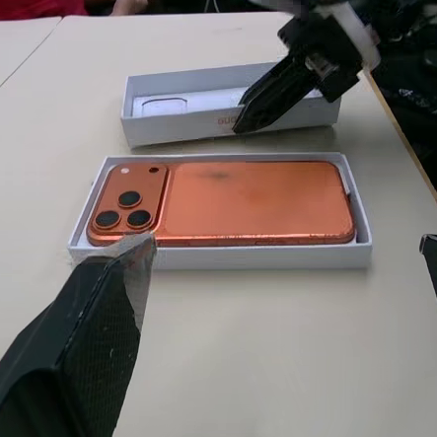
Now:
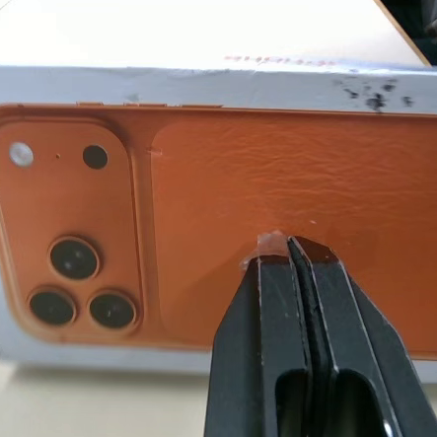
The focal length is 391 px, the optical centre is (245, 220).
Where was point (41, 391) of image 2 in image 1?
hidden
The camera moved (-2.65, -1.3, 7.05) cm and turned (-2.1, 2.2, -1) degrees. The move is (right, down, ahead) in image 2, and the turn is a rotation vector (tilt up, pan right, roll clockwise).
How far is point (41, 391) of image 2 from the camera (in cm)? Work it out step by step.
In image 1: hidden, so can't triangulate
Depth ≈ 14.6 cm
